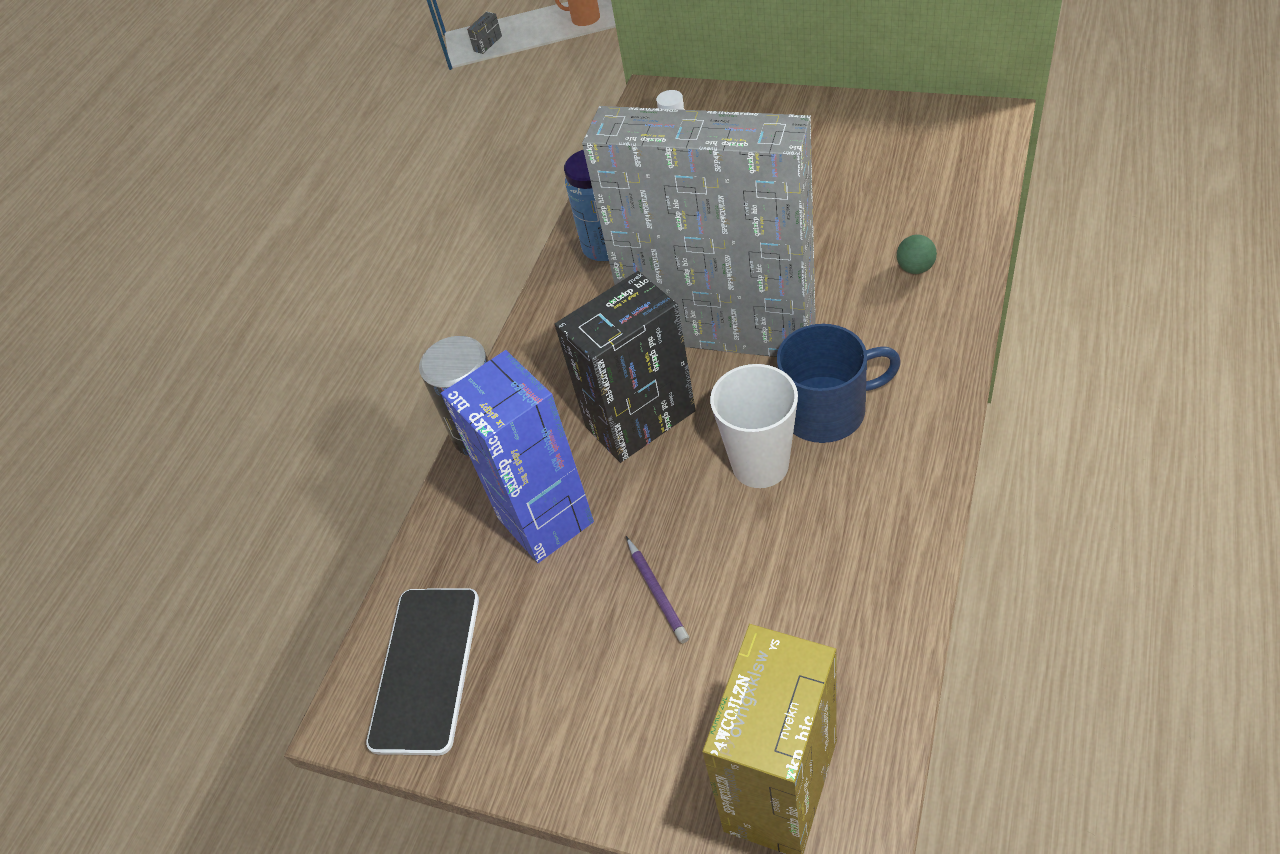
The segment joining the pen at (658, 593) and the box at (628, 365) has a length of 21.2 centimetres.
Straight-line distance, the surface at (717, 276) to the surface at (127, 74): 245.3 centimetres.
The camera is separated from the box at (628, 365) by 99.7 centimetres.
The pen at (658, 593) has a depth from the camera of 97.7 centimetres.
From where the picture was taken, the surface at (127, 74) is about 287.7 centimetres away.
